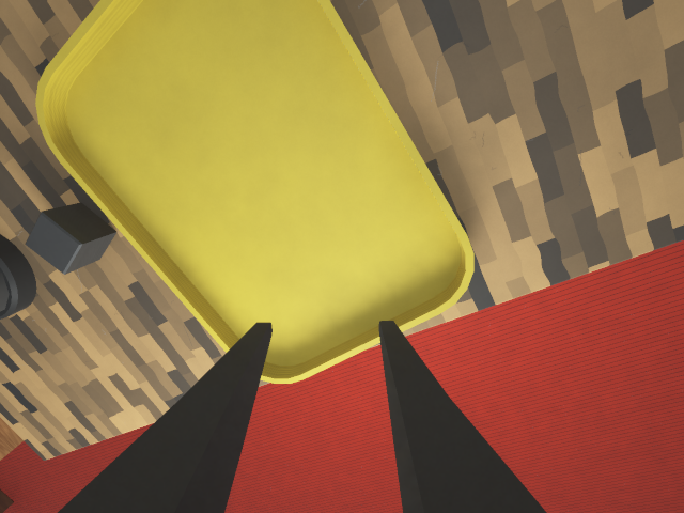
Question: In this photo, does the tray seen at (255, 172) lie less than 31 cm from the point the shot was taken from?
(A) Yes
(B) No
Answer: A

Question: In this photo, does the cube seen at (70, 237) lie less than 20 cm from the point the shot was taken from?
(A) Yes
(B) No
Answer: B

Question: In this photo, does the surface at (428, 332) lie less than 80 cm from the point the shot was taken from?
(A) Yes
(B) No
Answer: B

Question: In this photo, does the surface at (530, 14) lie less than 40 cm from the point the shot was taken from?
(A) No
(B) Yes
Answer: B

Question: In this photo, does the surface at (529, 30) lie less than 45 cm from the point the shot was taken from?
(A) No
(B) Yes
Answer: B

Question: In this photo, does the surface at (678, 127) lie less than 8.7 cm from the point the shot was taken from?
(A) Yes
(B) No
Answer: B

